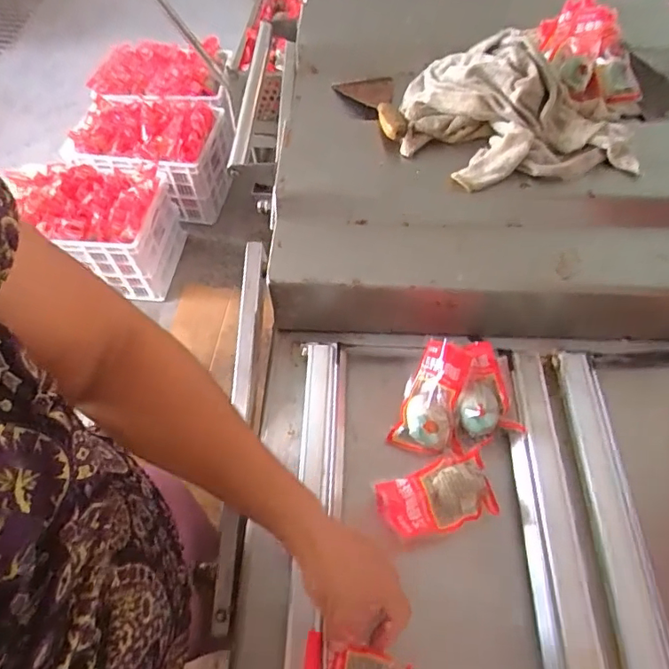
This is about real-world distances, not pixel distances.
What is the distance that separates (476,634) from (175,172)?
1478 millimetres

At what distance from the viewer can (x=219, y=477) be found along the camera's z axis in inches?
14.18

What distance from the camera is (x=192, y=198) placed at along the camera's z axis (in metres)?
1.64

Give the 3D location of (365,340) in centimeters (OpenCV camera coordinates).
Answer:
(3.9, 0.7, 63.0)

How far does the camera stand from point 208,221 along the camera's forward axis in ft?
5.65

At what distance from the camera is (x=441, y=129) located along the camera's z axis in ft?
2.05

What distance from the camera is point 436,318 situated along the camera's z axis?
59.6 cm

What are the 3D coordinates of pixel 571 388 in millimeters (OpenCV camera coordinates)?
(273, 62, 574)

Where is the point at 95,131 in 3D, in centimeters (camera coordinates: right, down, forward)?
(-75.8, -64.3, 158.5)

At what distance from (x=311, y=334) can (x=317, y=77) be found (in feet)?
1.38

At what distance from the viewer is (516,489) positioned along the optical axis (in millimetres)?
534

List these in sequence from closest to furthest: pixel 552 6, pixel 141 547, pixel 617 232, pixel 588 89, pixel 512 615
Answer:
pixel 141 547 → pixel 512 615 → pixel 617 232 → pixel 588 89 → pixel 552 6

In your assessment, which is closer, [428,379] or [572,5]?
[428,379]

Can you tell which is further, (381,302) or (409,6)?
(409,6)

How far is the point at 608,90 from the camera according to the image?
0.70 m

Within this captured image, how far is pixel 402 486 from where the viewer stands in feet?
1.64

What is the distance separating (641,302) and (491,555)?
12.96 inches

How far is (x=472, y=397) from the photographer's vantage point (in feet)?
1.80

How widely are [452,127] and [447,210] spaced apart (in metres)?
0.11

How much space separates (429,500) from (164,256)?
1333mm

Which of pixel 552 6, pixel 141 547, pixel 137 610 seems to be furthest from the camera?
pixel 552 6

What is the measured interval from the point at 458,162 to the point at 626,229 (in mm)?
214
